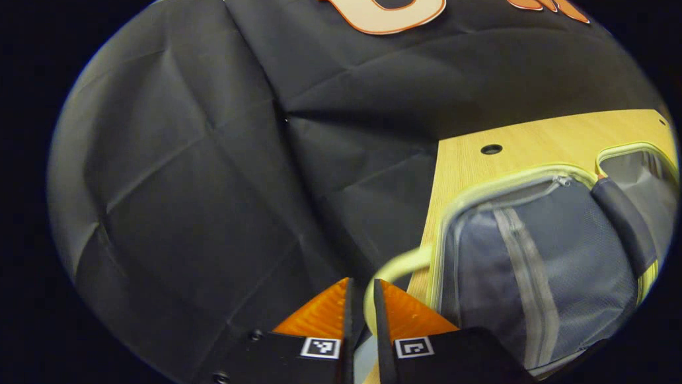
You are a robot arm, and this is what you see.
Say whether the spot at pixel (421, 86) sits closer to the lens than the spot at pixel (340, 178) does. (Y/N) Y
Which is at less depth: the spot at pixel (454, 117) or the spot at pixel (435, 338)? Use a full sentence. The nearer to the camera, of the spot at pixel (454, 117) and the spot at pixel (435, 338), is the spot at pixel (435, 338).
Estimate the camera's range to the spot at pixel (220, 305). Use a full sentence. Along the camera's viewing axis, the spot at pixel (220, 305) is 450 millimeters out.
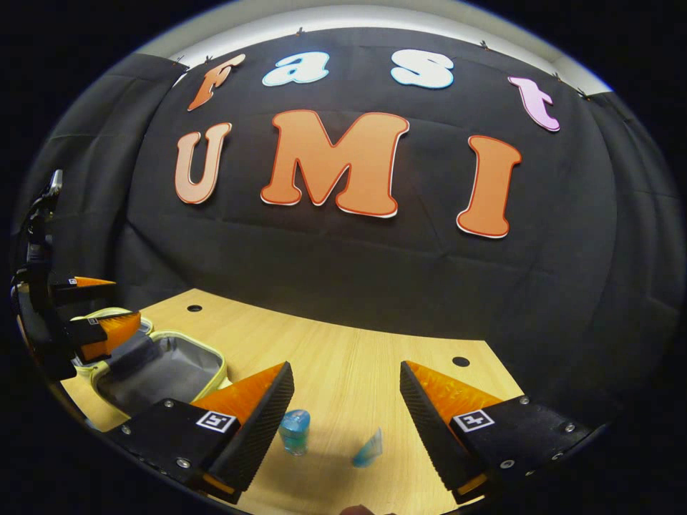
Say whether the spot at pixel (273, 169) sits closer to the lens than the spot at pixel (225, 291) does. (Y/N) Y
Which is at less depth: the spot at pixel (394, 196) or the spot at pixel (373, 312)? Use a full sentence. The nearer to the camera, of the spot at pixel (394, 196) and the spot at pixel (373, 312), is the spot at pixel (394, 196).
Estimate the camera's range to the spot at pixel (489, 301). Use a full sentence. Along the camera's viewing axis, the spot at pixel (489, 301) is 557 millimeters out.
